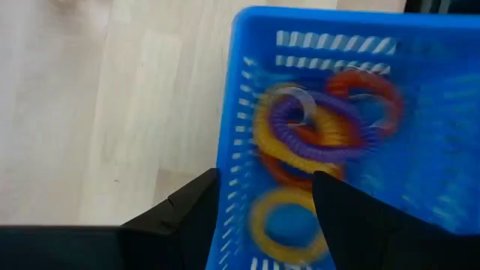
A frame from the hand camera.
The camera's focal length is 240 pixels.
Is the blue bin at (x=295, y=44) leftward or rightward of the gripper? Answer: right
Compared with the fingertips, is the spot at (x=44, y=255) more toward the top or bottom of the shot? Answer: bottom
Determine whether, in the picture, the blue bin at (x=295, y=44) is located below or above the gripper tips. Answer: above
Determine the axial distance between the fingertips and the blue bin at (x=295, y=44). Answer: 1.6 in
